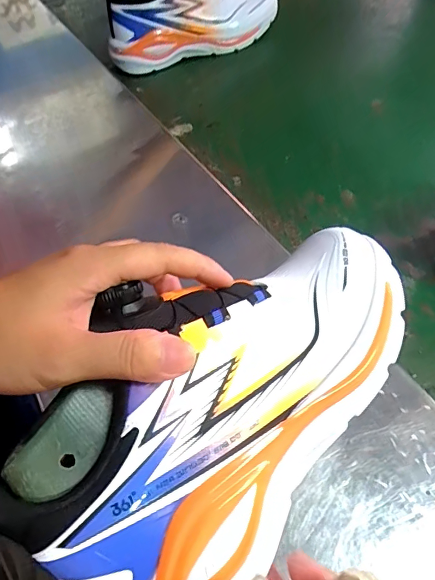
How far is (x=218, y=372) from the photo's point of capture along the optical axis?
0.209 metres

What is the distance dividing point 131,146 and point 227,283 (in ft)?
2.103

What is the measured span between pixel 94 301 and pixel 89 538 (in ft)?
0.341

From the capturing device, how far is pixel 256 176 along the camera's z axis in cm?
48.9

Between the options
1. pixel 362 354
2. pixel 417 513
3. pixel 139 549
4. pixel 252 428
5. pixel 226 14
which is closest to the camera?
pixel 139 549

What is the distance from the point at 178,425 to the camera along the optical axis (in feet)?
0.632

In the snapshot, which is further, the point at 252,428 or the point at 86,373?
the point at 252,428

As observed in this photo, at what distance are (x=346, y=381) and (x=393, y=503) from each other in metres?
0.101

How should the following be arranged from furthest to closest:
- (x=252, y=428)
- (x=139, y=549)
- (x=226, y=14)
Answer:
(x=226, y=14) > (x=252, y=428) > (x=139, y=549)

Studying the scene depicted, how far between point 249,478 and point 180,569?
0.155 feet

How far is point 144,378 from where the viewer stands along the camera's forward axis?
183 mm

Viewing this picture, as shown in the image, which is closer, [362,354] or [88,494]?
[88,494]

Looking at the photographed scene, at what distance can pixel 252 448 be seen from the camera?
0.197m

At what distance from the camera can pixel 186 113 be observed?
710mm

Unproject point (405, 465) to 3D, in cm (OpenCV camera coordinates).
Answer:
(11.5, 10.9, 27.6)

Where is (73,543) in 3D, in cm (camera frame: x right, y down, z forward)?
(-6.0, 10.6, 16.9)

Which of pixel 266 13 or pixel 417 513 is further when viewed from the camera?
pixel 266 13

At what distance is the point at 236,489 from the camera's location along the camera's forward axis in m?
0.188

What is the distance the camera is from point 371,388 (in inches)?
8.70

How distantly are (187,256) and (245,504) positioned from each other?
12.0 cm

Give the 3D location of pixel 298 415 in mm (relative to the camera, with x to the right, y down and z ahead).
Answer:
(38, 61, 209)

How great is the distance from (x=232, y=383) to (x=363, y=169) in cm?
35.5

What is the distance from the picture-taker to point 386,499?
10.33 inches
